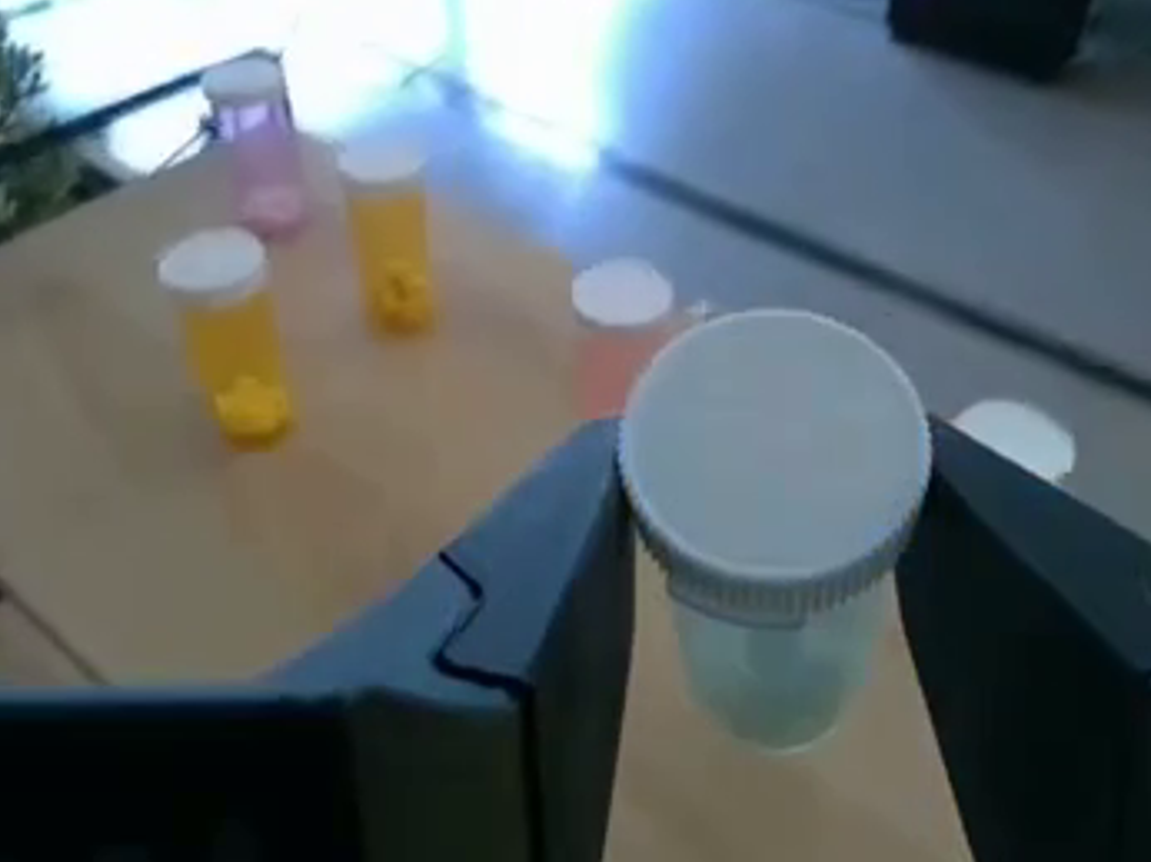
Is the pink bottle at pixel (247, 101) nearer the camera than the white cap at pixel (773, 454), or is it the reverse?

white cap

How much jaw opening does the white cap at pixel (773, 454) require? [m] Digits only.

0.026

